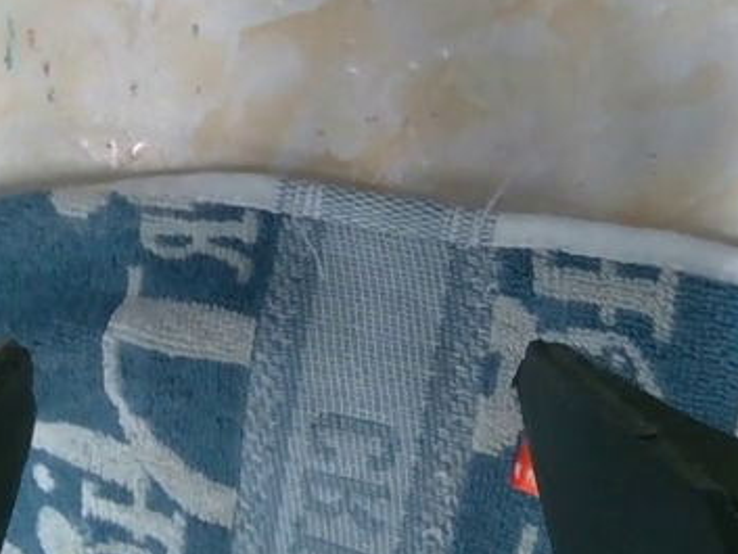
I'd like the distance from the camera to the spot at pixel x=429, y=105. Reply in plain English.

I'd estimate 16.2 centimetres.

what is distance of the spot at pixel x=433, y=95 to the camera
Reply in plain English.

About 16.2 centimetres from the camera.

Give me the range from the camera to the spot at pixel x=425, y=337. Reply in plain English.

The spot at pixel x=425, y=337 sits about 17.5 centimetres away.

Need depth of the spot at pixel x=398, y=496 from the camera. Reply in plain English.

The depth is 18.2 centimetres.

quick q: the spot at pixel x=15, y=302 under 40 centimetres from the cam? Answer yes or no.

Yes.

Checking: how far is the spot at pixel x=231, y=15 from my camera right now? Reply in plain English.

It's about 16.6 centimetres away.

